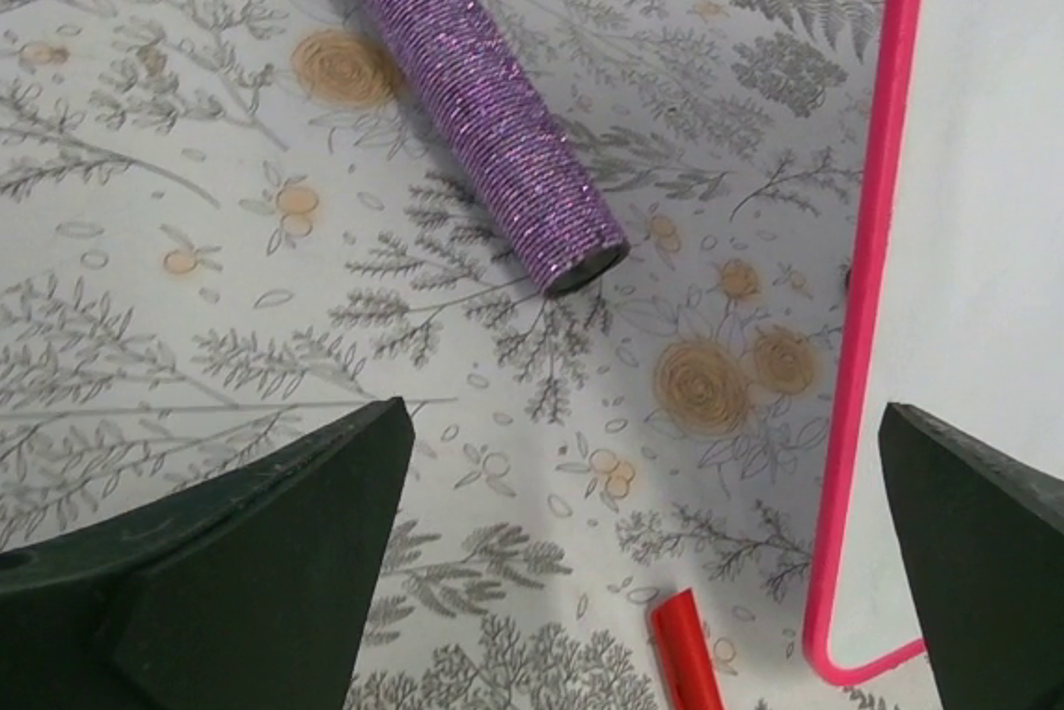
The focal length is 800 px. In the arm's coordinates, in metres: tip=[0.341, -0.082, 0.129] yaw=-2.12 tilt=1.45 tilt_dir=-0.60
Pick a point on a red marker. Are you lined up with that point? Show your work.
Red marker: at (673, 619)
Spot straight below the gripper: (496, 576)
Error right in the picture ≈ 0.054 m
Error up in the picture ≈ -0.010 m
Picture right, in the arm's axes = (cos(yaw), sin(yaw)) = (cos(-2.12), sin(-2.12)) = (-0.522, -0.853)
Picture up, in the arm's axes = (-sin(yaw), cos(yaw)) = (0.853, -0.522)
Move = error right × picture right + error up × picture up = 0.054 × (-0.522, -0.853) + (-0.010) × (0.853, -0.522) = (-0.037, -0.041) m
New position = tip + move = (0.341, -0.082) + (-0.037, -0.041) = (0.304, -0.123) m
Distance to move = √((-0.037)² + (-0.041)²) = 0.055 m
Lined up (within 0.02 m)? 0.055 ≥ 0.02, so no
